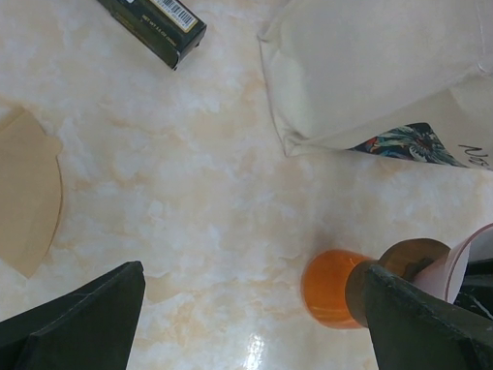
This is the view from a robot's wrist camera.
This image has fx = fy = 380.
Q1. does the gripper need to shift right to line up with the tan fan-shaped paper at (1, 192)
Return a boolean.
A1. False

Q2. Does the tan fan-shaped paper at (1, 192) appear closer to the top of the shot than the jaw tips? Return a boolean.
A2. True.

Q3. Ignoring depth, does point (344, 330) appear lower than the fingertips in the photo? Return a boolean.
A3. True.

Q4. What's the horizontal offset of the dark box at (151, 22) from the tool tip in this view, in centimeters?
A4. 9.6 cm left.

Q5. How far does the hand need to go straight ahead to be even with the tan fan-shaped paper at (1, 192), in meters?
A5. 0.158 m.

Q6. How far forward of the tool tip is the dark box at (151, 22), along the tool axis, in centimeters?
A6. 29.7 cm.

